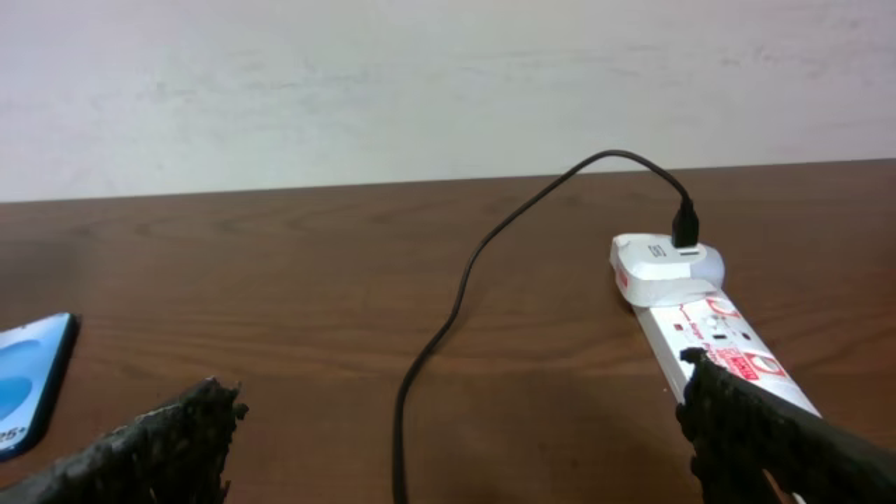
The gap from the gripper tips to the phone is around 17.4 in.
